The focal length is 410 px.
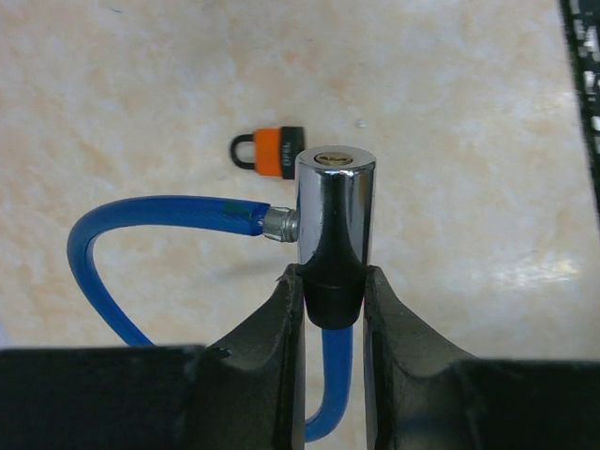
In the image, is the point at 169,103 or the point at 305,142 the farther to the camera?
the point at 169,103

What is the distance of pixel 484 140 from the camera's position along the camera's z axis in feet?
1.034

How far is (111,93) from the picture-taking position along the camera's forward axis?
0.420 meters

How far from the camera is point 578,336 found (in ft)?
1.075

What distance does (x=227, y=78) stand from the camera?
1.230ft

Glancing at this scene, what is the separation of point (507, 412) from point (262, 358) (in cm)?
4.6

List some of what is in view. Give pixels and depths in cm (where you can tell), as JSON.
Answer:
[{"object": "chrome lock cylinder", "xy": [335, 202], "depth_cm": 11.7}, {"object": "blue cable", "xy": [121, 225]}]

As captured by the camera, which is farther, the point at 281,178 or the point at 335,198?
the point at 281,178

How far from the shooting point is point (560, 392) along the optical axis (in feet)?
0.098

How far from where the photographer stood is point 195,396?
0.136 feet

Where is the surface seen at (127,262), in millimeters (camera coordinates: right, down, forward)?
(-191, 42, 470)

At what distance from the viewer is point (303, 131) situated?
35.7cm

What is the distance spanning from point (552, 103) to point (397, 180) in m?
0.134

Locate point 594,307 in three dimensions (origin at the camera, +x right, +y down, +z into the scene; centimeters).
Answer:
(24.9, 6.9, 31.8)

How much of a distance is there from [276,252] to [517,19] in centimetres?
28.5

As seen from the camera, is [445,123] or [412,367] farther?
[445,123]

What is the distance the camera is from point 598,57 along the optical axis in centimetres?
27.4

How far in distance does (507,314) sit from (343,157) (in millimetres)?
297
